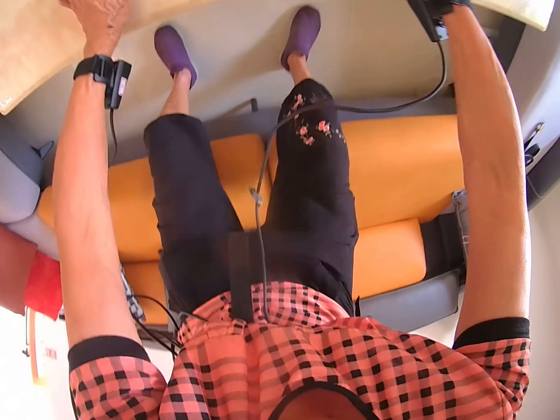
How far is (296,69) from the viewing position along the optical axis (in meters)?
0.689

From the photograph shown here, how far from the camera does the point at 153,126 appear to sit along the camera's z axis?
0.522 m

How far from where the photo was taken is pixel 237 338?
20.4 cm

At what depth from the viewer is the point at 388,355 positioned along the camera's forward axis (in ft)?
0.554

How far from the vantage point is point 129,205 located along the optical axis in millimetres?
1038

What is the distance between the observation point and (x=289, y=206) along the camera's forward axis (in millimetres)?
475

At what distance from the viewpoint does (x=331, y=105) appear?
588 mm

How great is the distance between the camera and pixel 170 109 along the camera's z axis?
58.6 centimetres

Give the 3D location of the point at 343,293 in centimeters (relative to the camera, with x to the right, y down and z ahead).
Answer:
(11.5, 15.3, 43.3)

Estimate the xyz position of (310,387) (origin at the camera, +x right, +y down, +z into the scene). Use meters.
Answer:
(0.022, 0.129, 0.148)

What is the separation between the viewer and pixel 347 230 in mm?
482

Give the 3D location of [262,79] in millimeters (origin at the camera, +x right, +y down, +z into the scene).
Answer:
(-70, -525, 923)
